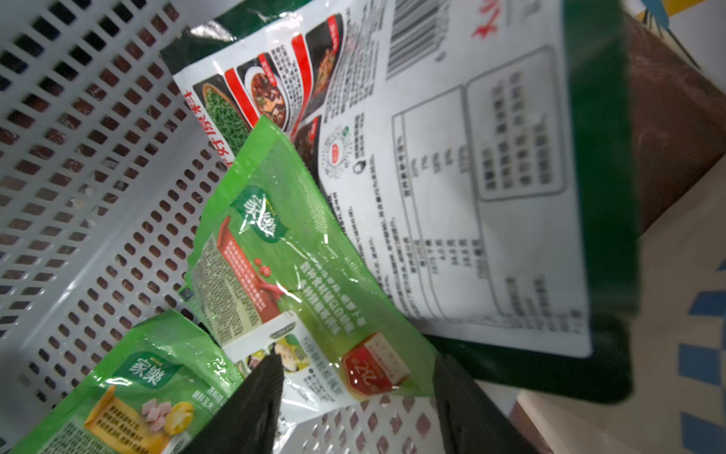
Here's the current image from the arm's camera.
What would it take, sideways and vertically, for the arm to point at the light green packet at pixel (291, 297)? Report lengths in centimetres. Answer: left: 3, then up: 1
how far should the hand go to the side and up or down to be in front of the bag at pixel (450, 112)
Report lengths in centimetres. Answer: right: 2, then up: 8
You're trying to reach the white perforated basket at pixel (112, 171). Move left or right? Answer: left
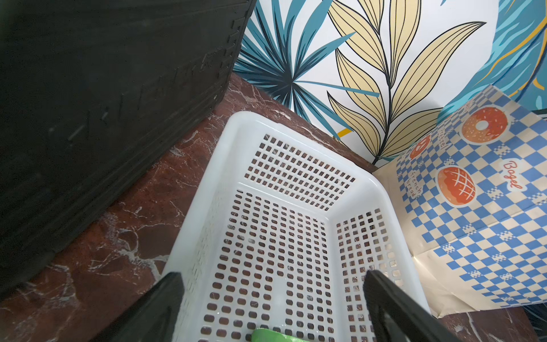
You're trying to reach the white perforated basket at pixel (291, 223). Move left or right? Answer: right
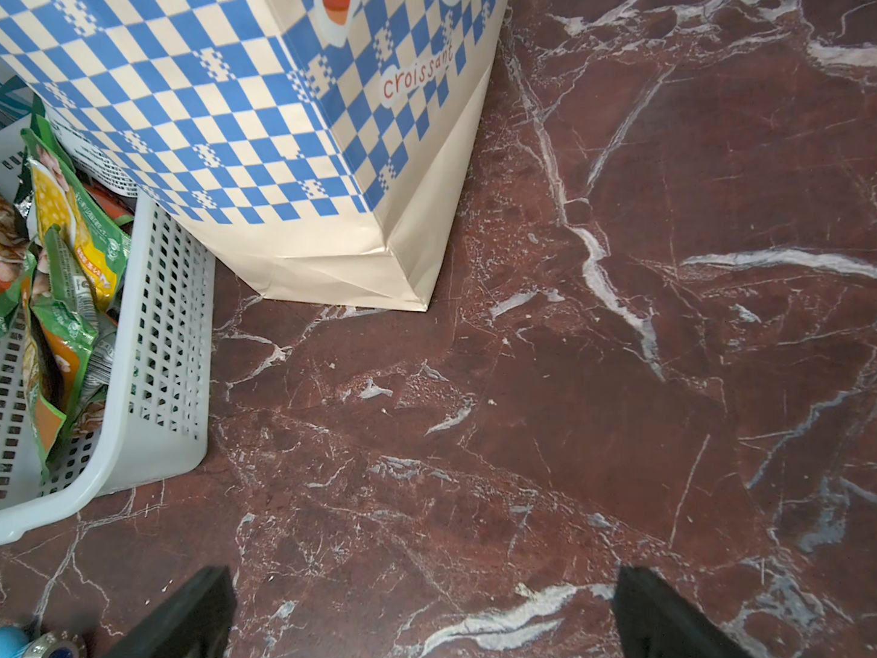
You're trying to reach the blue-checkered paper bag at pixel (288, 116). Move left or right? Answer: left
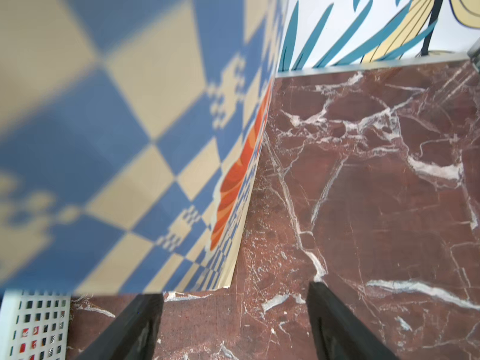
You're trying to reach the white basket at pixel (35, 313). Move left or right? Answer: left
